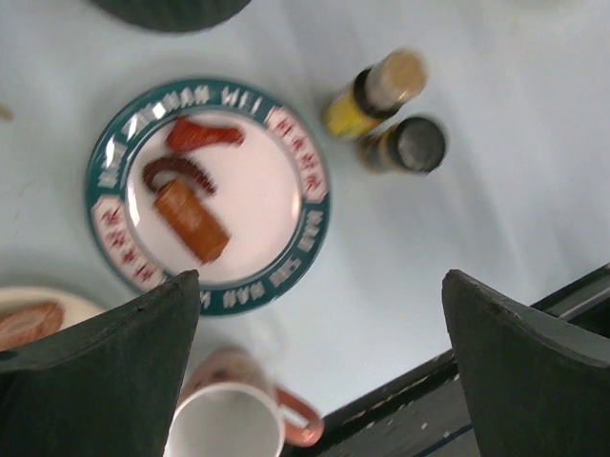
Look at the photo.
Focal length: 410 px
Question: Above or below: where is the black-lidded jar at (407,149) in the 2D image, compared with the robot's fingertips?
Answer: above

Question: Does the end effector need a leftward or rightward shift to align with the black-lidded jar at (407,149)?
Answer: right

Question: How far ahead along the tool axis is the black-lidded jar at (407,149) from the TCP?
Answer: ~143 mm

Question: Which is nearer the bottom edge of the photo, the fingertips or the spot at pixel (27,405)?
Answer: the spot at pixel (27,405)

